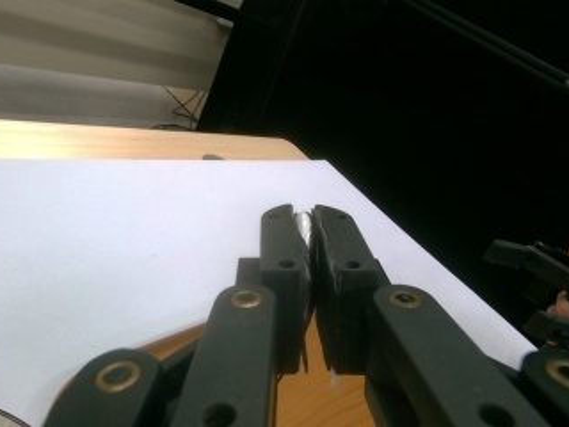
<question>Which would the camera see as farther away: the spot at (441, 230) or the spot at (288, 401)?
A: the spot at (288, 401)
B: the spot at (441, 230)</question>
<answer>B: the spot at (441, 230)</answer>
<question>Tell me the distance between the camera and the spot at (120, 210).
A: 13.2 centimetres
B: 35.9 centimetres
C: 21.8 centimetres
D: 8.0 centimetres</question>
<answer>B: 35.9 centimetres</answer>
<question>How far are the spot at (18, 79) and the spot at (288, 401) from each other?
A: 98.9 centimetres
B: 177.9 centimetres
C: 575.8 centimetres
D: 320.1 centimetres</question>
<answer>B: 177.9 centimetres</answer>
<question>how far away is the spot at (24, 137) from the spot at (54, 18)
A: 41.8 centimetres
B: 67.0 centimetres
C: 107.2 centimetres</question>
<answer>C: 107.2 centimetres</answer>
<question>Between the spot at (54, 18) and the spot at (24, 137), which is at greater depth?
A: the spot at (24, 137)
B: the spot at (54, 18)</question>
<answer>B: the spot at (54, 18)</answer>
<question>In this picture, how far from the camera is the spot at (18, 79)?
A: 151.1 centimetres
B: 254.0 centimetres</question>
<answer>A: 151.1 centimetres</answer>
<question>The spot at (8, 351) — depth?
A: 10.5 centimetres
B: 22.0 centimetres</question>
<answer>B: 22.0 centimetres</answer>
